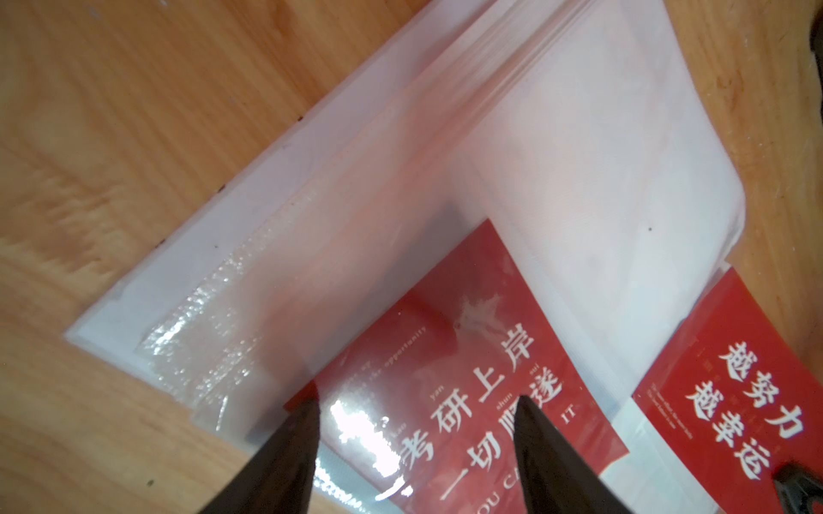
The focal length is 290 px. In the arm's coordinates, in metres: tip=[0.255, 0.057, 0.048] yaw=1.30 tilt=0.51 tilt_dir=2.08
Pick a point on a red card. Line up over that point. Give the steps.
Red card: pixel (727, 395)
Spot straight below the gripper: (387, 370)
Error right in the picture ≈ 0.208 m
Error up in the picture ≈ -0.042 m
Picture right, in the arm's axes = (cos(yaw), sin(yaw)) = (cos(1.30), sin(1.30)) = (0.267, 0.964)
Picture up, in the arm's axes = (-sin(yaw), cos(yaw)) = (-0.964, 0.267)
Move = error right × picture right + error up × picture up = 0.208 × (0.267, 0.964) + (-0.042) × (-0.964, 0.267) = (0.096, 0.189) m
Goal = tip + move = (0.255, 0.057) + (0.096, 0.189) = (0.351, 0.246) m
Distance to move = √(0.096² + 0.189²) = 0.212 m
Lined up before moving (within 0.02 m)? 0.212 ≥ 0.02, so no
